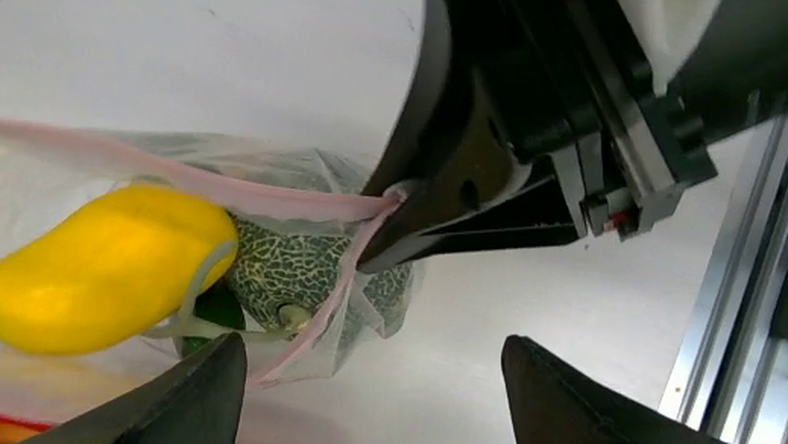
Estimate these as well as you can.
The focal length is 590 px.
Sideways, where's the netted melon compared to the fingertips?
Answer: 0.042 m to the left.
Horizontally speaking, is the yellow mango right of the tool tip?
Answer: No.
Does the pink zipper lie on the left-hand or right-hand side of the gripper?
Answer: Left.
Forward gap along the tool axis between gripper tips and the pink zipper?
Answer: 0.062 m.
